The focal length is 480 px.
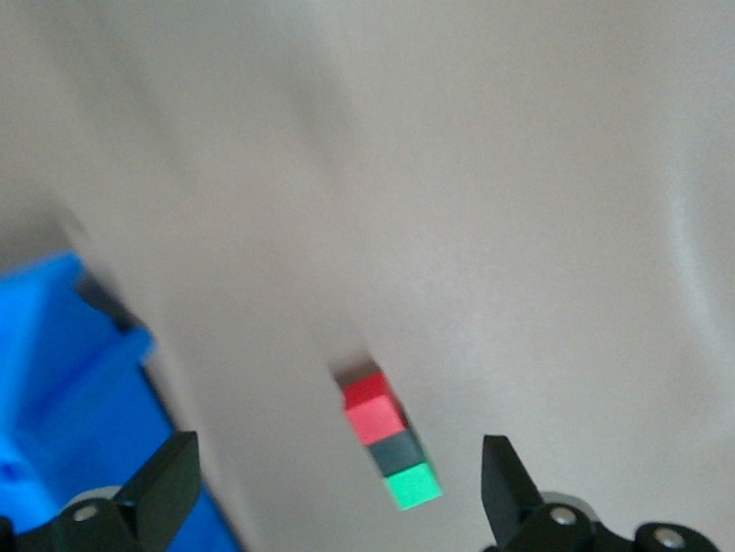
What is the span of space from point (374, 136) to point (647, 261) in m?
0.22

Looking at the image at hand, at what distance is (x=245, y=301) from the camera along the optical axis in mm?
355

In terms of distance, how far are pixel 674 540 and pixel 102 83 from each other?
36.6 cm

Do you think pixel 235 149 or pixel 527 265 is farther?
pixel 527 265

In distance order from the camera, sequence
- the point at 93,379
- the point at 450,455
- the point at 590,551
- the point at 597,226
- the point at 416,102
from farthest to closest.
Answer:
the point at 450,455
the point at 597,226
the point at 416,102
the point at 93,379
the point at 590,551

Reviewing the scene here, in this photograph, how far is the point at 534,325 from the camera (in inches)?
14.24

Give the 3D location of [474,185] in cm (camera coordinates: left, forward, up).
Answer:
(-7.4, 33.2, 6.2)

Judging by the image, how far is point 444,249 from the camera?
0.34 metres

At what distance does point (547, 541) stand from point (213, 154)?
0.990 ft

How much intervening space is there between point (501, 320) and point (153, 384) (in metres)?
0.27

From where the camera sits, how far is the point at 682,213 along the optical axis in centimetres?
33.3

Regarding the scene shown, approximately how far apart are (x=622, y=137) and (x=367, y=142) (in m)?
0.17

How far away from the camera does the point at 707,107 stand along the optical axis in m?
0.31

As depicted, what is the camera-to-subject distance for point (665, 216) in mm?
334

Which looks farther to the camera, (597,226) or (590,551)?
(597,226)

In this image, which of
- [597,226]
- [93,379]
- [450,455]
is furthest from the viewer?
[450,455]

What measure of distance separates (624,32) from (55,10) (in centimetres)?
35.8

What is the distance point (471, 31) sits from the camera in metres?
0.30

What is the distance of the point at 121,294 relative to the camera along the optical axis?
0.35 meters

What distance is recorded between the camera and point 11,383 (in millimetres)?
221

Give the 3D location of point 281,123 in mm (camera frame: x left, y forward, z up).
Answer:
(57, 320, 101)

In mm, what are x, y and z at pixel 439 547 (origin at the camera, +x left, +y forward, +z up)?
(-63, 414, -237)

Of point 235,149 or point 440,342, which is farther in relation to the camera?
point 440,342
